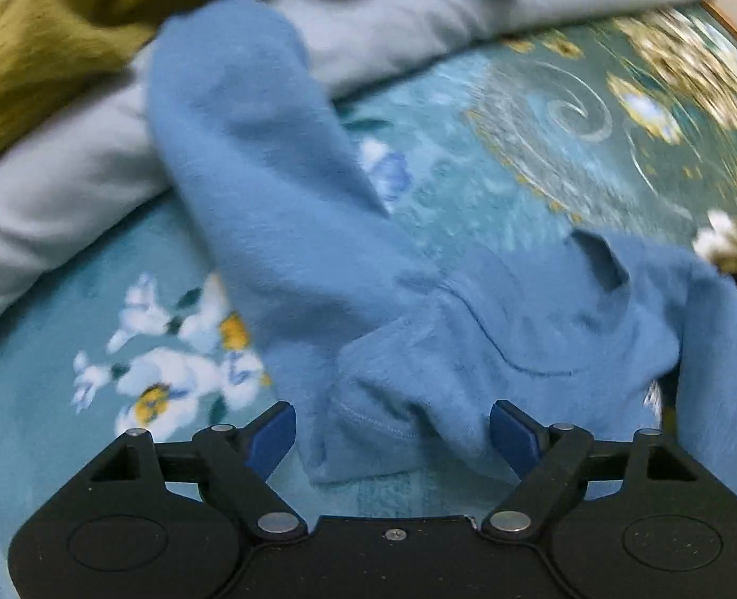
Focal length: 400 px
Quick one: depth of the spot at column 373, row 42? 21.8 centimetres.
Let me know the depth of the spot at column 577, row 224. 22.7 centimetres.
Depth to the spot at column 716, row 151, please. 27.3 centimetres.
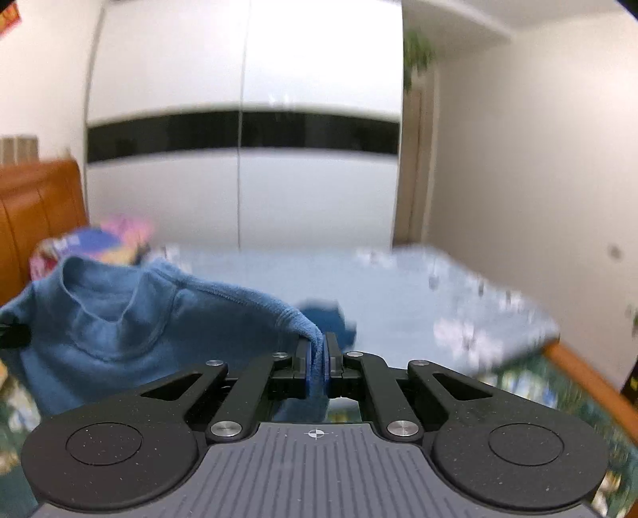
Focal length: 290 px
Quick one: depth of the white wardrobe seen at column 243, row 159? 167.7 centimetres.
Let me know the depth of the light blue bedsheet seen at column 398, row 295. 111.6 centimetres.
Depth to the spot at column 229, row 232, please. 182.7 centimetres.
